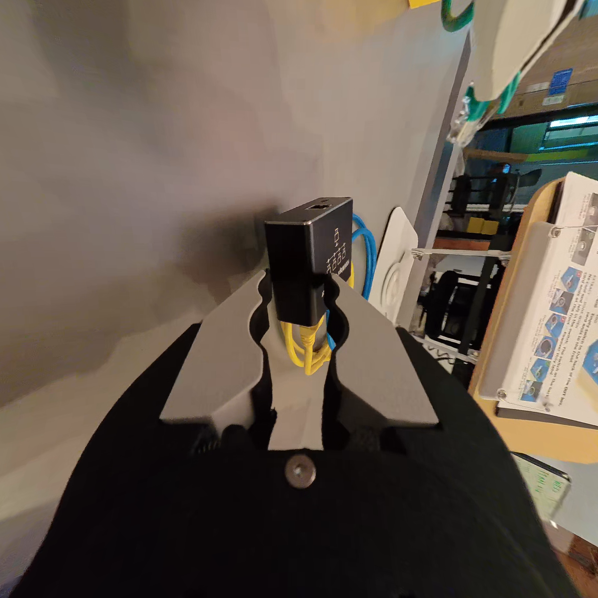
[request] From the camera's point of view, which is nearer: pixel (193, 148) or pixel (414, 193)?
[reply] Between pixel (414, 193) and pixel (193, 148), the nearer to the camera turns out to be pixel (193, 148).
[request] How much deeper does the switch at (310, 258) sit in the image than pixel (488, 72)?
[reply] Depth-wise, the switch at (310, 258) exceeds pixel (488, 72) by 2.0 in.
[request] How far off is the switch at (310, 258) from pixel (373, 199)?
[reply] The real-world distance between pixel (373, 199) and the switch at (310, 258) is approximately 8.8 in.
[request] Pixel (451, 306) and pixel (491, 71): which of them is farther from the lens?
[reply] Of pixel (451, 306) and pixel (491, 71), the one with the larger depth is pixel (451, 306).
[request] Which one is more in the foreground, pixel (366, 345) or pixel (373, 199)?
[reply] Of pixel (373, 199) and pixel (366, 345), the one nearer the lens is pixel (366, 345).
[request] Pixel (414, 193) to pixel (491, 71), how far?
[reply] Measured point to point, pixel (414, 193) and pixel (491, 71) are 14.7 in apart.
